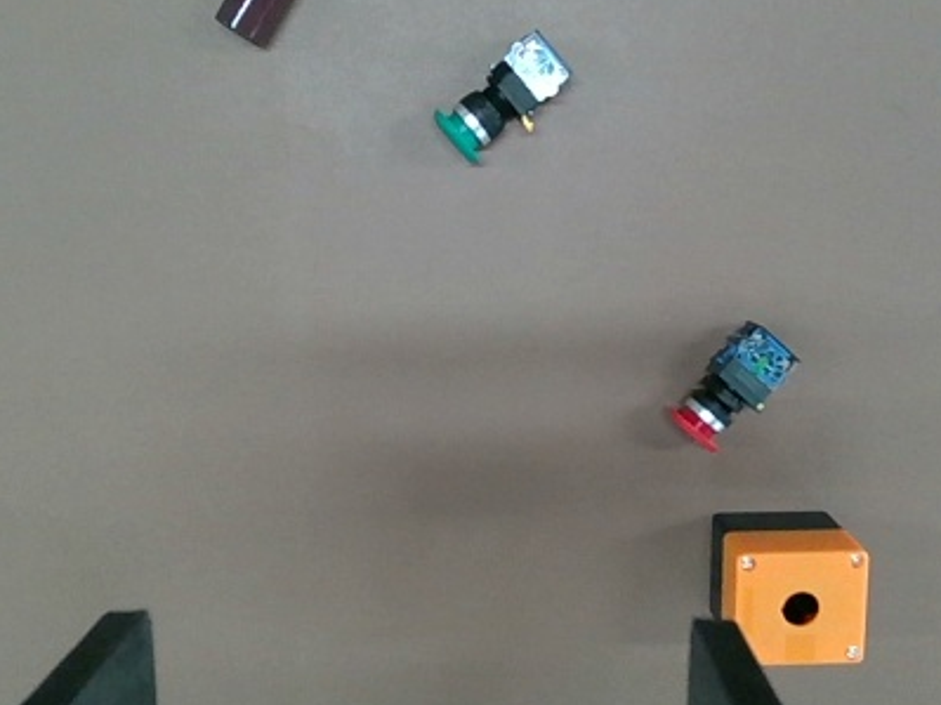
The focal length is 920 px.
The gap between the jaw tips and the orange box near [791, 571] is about 0.425 m.
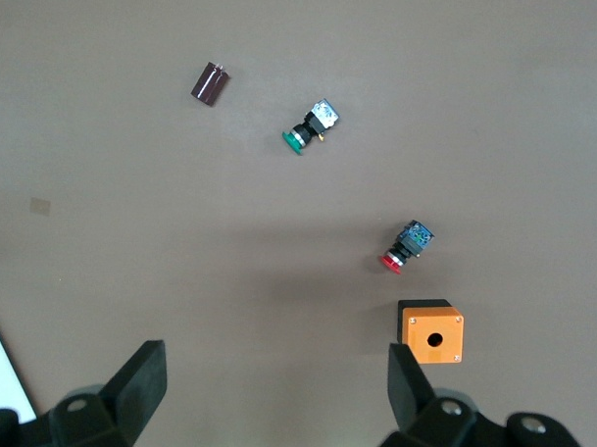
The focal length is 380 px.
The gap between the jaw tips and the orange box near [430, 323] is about 0.423 m.
